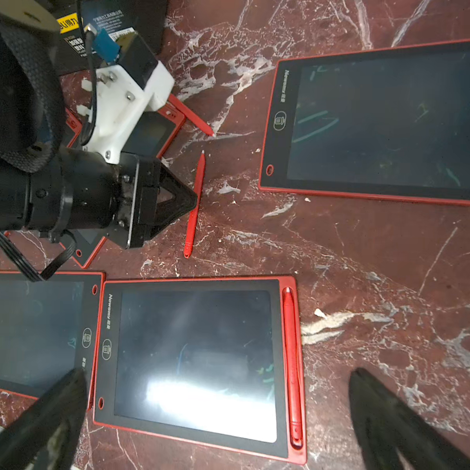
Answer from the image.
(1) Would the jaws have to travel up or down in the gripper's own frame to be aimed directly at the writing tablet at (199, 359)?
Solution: down
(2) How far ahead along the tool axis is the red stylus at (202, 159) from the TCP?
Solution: ~9.8 in
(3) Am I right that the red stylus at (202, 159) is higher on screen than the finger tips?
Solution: yes
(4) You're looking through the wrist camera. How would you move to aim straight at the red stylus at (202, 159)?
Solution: 0.7 in left; 0.8 in up
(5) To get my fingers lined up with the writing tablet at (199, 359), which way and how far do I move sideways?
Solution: 0.7 in left
